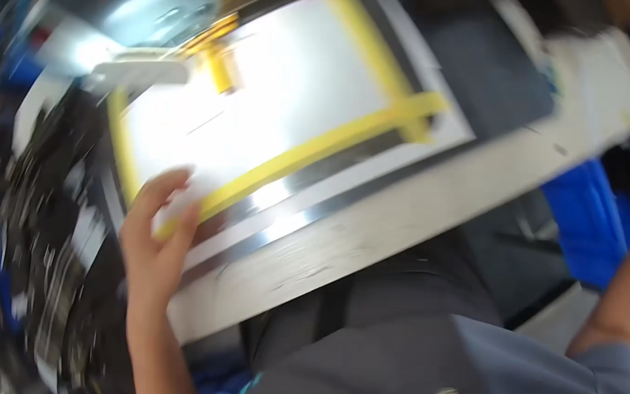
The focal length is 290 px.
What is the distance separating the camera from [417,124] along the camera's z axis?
27.9cm

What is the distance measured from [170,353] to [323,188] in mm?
244

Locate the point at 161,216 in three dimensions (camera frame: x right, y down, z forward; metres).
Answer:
(-0.178, 0.017, 0.293)

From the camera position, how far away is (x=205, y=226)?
0.311 meters

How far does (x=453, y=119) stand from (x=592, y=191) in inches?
11.67

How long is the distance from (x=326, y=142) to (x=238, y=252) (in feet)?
0.503

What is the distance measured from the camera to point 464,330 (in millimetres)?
179

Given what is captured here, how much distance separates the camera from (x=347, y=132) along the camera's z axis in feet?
0.946

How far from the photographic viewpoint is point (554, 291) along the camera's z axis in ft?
2.738

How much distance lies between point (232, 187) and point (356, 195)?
13.4 centimetres

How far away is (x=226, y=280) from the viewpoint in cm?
31.0

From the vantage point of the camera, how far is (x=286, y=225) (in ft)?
0.988

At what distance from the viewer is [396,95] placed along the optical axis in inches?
11.16

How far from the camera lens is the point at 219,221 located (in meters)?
0.308

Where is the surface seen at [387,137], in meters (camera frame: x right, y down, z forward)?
(0.073, -0.062, 0.282)

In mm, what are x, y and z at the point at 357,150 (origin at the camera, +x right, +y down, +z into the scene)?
(42, -48, 289)
